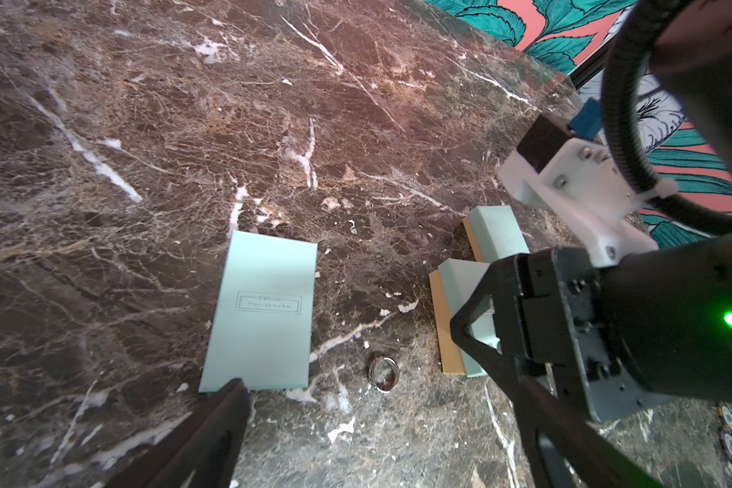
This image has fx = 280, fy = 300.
end effector to the flat mint lid near column 261, row 312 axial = 56 millimeters
the flat mint lid near column 261, row 312 horizontal offset from tool tip = 65 millimeters to the left
